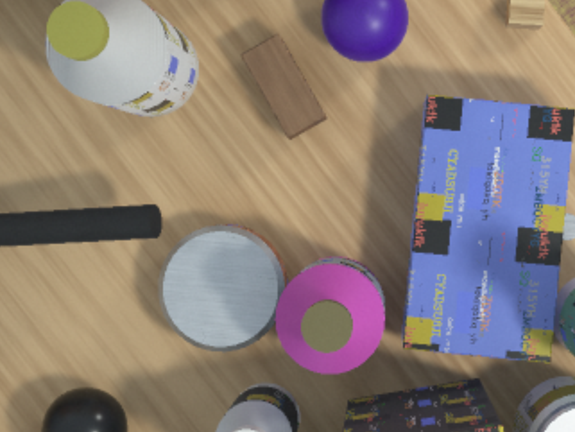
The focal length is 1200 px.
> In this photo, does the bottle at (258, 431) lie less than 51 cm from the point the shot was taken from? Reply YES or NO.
NO
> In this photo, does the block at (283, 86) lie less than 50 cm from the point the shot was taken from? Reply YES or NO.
NO
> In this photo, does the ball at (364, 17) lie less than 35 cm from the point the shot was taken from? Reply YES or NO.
NO
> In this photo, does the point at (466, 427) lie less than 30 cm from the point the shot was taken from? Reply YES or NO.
NO
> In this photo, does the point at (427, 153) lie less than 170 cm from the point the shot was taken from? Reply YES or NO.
YES
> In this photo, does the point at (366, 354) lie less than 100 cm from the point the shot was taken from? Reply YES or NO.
YES
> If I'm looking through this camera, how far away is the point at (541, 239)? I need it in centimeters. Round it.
Approx. 76 cm
